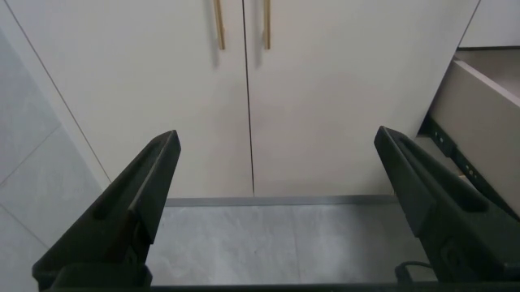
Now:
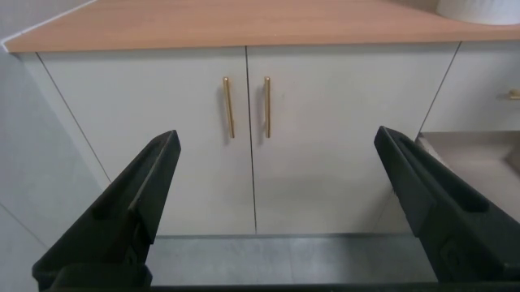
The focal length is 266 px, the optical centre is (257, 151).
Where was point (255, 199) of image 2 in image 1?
[252, 147]
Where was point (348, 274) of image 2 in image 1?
[361, 246]
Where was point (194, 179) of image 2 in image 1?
[178, 119]
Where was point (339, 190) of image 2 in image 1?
[352, 135]
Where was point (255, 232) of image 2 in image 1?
[253, 195]
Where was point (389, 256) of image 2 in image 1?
[407, 224]
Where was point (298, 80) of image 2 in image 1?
out of view
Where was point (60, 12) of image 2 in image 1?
out of view
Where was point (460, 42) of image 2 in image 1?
out of view
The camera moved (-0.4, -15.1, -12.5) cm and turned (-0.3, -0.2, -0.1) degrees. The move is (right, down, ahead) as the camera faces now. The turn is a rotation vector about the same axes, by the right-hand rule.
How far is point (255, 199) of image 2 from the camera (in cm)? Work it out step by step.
Same point in image 1: (252, 147)
Lens distortion: small
Corrected for the turn = (252, 147) rotated by (0.3, 0.2, 0.1) degrees = (253, 146)
Parallax in y = 146 - 199 = -53 px
Pixels from centre = 146 - 151 = -5 px
Depth = (focal length * move down - pixels from centre * move ahead) / parallax = (266 * (-15.1) - (-5) * (-12.5)) / (-53) = (-4016.6 - 62.5) / (-53) = -4079.1 / (-53) = 77.0 cm
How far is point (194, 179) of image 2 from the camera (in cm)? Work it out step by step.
Same point in image 1: (178, 119)
Lens distortion: small
Corrected for the turn = (178, 119) rotated by (0.3, 0.2, 0.1) degrees = (179, 117)
Parallax in y = 117 - 179 = -62 px
Pixels from centre = 117 - 151 = -34 px
Depth = (focal length * move down - pixels from centre * move ahead) / parallax = (266 * (-15.1) - (-34) * (-12.5)) / (-62) = (-4016.6 - 425) / (-62) = -4441.6 / (-62) = 71.6 cm
